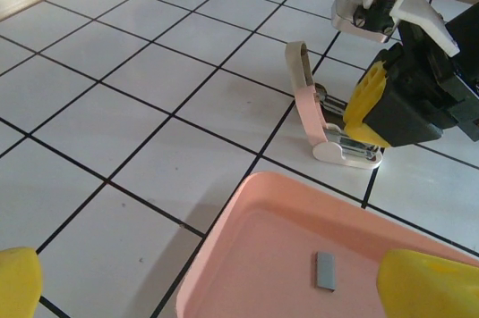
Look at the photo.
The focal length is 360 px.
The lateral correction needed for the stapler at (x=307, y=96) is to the right.
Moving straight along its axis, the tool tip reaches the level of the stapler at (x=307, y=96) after 8.5 inches.
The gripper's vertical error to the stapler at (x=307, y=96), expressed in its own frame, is 1.1 inches down.
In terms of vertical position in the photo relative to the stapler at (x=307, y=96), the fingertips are further down.
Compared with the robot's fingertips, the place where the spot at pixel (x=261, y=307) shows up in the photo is lower.
